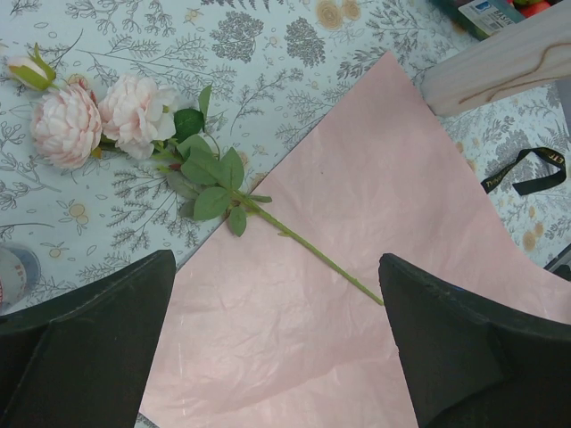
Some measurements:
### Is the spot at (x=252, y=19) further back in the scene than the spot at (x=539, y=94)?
Nope

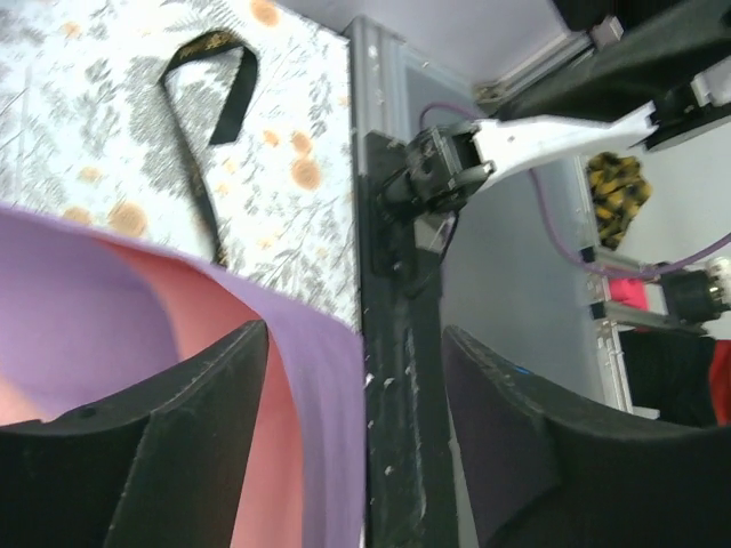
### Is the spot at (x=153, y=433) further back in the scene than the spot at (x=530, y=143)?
Nope

